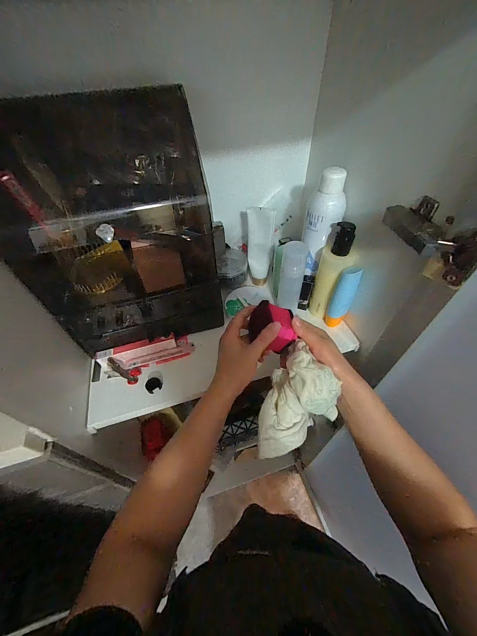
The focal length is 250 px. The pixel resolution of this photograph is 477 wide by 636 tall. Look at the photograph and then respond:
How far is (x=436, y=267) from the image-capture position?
27.1cm

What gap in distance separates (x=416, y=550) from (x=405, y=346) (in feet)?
0.766

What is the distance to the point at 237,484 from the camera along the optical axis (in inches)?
43.47

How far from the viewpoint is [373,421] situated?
1.053 ft

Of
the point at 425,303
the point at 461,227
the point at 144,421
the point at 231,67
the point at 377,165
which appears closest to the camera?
the point at 461,227

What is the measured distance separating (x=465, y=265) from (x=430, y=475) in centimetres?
23.7

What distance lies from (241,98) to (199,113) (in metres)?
0.071

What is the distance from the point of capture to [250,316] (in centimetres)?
39.3

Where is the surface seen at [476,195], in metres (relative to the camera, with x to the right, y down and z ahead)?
(0.214, -0.110, 0.227)

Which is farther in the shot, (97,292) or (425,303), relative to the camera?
(97,292)

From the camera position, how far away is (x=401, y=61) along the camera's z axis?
0.929ft

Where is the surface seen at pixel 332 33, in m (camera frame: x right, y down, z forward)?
(0.127, -0.383, 0.341)

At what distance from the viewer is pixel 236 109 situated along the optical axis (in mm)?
409

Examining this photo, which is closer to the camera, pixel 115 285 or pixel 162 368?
pixel 115 285

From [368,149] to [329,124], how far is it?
9.8cm

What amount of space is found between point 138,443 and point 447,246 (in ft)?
2.128

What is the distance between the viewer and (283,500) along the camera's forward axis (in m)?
1.084

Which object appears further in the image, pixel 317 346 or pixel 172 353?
pixel 172 353

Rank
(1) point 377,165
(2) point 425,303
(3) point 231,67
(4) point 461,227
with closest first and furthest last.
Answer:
(4) point 461,227, (2) point 425,303, (1) point 377,165, (3) point 231,67

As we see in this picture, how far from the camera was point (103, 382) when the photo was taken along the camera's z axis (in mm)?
405

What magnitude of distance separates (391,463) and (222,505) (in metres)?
1.007

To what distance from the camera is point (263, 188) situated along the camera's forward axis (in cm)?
48.3

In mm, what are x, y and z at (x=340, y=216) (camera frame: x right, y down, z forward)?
(156, -155, 387)
